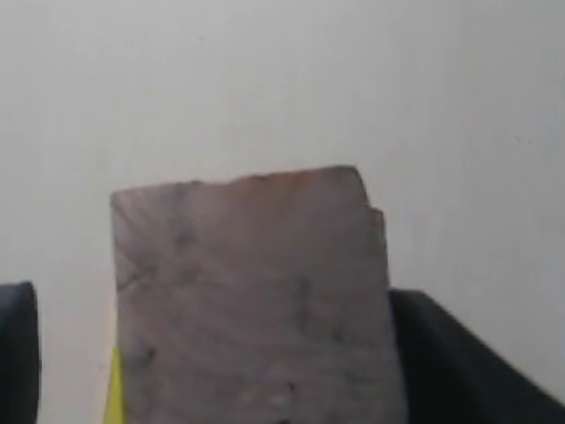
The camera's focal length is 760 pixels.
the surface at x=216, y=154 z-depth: 35.8 cm.
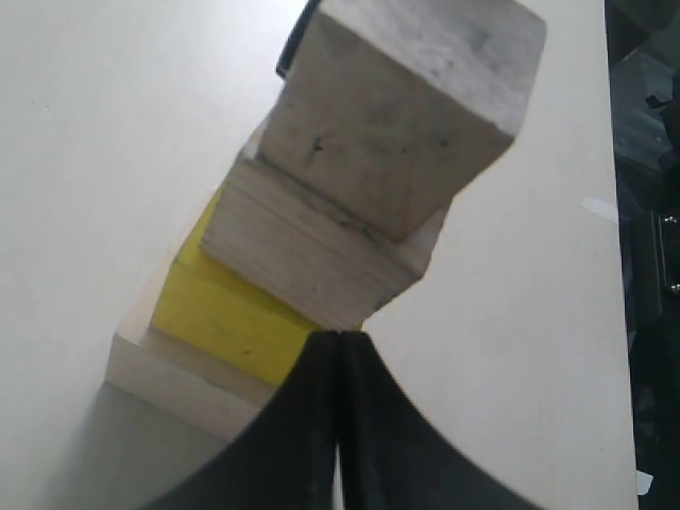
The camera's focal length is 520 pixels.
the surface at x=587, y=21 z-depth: 62.9 cm.
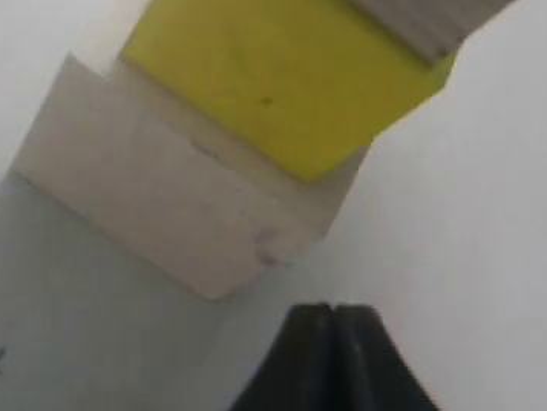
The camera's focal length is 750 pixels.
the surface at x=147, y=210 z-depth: 22.8 cm.
